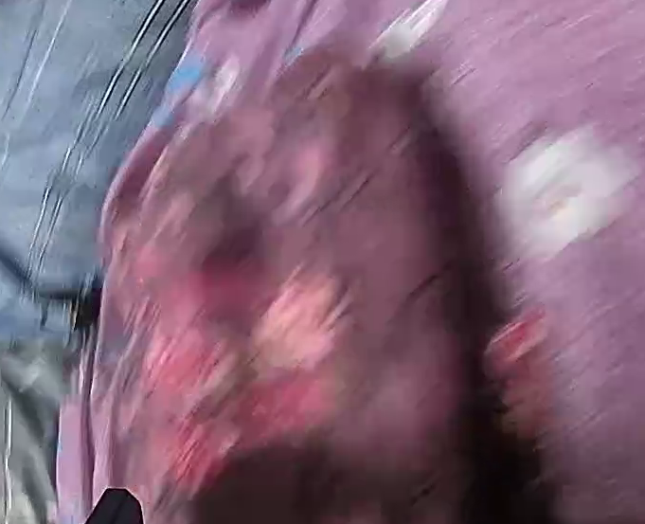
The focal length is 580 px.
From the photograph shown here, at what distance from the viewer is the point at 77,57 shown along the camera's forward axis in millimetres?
431

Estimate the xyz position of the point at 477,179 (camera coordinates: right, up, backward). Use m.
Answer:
(0.032, 0.017, -0.116)

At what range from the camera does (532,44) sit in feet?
0.37

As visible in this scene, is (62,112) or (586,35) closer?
(586,35)

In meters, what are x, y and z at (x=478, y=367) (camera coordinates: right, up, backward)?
(0.028, -0.018, -0.102)

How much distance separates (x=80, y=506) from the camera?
0.47 m

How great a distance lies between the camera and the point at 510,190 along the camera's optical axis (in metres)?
0.11

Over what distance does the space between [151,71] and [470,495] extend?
417 mm

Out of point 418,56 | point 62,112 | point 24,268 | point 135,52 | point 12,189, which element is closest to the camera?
point 418,56

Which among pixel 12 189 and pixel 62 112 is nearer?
pixel 62 112

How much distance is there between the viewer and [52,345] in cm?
70.3

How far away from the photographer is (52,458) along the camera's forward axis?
2.002 ft

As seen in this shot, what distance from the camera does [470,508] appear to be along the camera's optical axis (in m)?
0.09

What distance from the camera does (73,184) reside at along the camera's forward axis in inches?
21.06

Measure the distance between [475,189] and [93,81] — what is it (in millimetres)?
418

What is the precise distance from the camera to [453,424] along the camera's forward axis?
0.10 meters

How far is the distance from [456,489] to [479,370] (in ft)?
0.07

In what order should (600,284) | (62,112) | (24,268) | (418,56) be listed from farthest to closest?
(24,268)
(62,112)
(418,56)
(600,284)

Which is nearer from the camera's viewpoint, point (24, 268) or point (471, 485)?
point (471, 485)

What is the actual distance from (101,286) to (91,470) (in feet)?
0.80

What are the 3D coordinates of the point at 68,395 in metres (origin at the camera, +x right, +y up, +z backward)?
(-0.294, -0.149, -0.620)

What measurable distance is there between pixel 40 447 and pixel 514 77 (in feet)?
2.25

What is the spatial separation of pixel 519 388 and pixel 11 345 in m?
0.80
